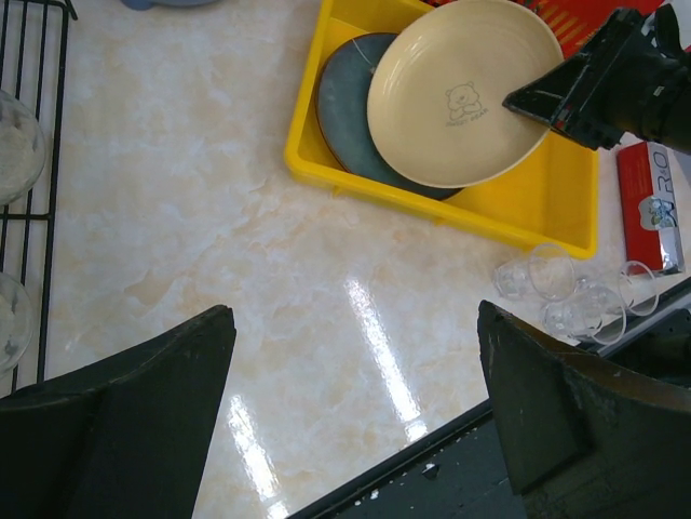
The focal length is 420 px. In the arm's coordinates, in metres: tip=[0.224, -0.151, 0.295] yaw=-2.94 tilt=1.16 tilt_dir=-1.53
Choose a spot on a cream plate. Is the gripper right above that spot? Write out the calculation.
Cream plate: pixel (443, 129)
Spot straight below the gripper: (263, 351)
Offset right in the picture ≈ 0.175 m
Offset up in the picture ≈ 0.236 m
Picture right, in the arm's axes = (cos(yaw), sin(yaw)) = (cos(-2.94), sin(-2.94)) = (-0.980, -0.200)
Picture up, in the arm's axes = (-sin(yaw), cos(yaw)) = (0.200, -0.980)
Move = offset right × picture right + offset up × picture up = 0.175 × (-0.980, -0.200) + 0.236 × (0.200, -0.980) = (-0.124, -0.266) m
Target = tip + move = (0.224, -0.151) + (-0.124, -0.266) = (0.100, -0.417) m
Distance to move = √((-0.124)² + (-0.266)²) = 0.293 m
Lined up (within 0.02 m)? 0.293 ≥ 0.02, so no
